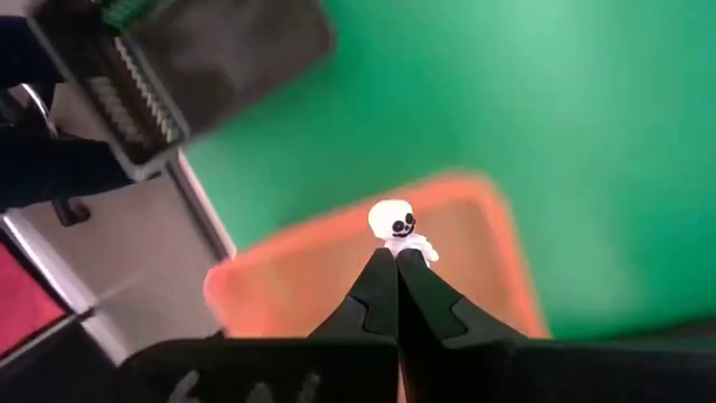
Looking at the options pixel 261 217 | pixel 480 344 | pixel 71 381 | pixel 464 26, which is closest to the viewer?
pixel 480 344

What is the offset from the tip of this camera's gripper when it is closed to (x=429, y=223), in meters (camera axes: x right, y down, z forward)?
(0.038, -0.005, 0.140)

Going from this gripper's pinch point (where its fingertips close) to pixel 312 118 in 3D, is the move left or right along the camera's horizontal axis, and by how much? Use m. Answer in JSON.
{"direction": "left", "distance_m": 0.041}

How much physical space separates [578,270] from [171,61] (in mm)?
312

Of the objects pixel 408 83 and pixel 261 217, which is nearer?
pixel 408 83

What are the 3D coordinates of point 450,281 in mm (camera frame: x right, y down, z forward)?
(66, 56, 258)

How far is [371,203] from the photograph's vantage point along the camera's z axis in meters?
0.254

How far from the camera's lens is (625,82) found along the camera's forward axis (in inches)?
8.05

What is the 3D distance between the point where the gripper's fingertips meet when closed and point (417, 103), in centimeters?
14.7

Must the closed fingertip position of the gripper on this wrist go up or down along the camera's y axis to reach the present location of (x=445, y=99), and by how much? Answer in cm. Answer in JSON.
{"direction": "up", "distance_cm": 8.3}

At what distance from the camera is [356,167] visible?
24.9 centimetres

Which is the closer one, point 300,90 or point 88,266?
point 300,90

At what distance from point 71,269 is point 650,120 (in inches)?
74.60

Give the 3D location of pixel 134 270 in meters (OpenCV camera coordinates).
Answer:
(-0.883, 0.266, 1.425)

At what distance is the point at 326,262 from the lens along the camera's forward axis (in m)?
0.274

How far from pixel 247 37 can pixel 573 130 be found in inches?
8.40

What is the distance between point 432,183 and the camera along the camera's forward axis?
0.241 m

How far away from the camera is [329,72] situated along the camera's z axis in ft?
0.768

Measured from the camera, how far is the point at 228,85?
0.248m

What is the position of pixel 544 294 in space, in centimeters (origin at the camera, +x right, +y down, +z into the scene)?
(12.9, 6.3, 24.9)

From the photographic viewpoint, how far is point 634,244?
0.228m

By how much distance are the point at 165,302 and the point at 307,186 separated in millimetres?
1455

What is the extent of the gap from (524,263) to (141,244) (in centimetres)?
147.0

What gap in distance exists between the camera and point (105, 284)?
1.480m

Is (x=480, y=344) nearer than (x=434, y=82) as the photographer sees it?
Yes

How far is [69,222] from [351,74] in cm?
158.1

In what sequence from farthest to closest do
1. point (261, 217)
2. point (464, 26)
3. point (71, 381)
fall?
1. point (71, 381)
2. point (261, 217)
3. point (464, 26)
